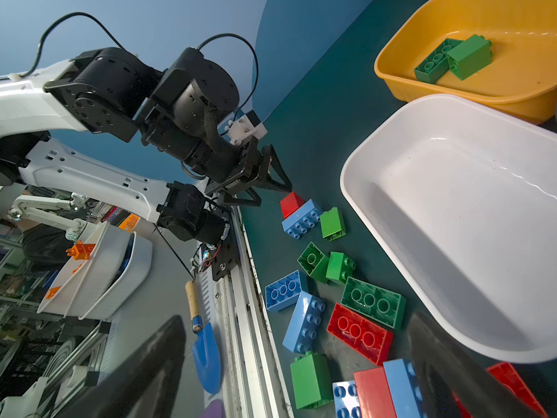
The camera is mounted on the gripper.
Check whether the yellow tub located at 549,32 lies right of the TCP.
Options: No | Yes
Yes
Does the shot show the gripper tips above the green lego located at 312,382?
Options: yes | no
yes
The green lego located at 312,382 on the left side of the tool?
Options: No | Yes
No
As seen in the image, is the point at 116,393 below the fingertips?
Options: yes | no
yes
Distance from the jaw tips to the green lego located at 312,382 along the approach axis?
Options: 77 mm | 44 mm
77 mm
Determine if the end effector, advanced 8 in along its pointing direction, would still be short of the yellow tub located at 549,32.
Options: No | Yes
Yes
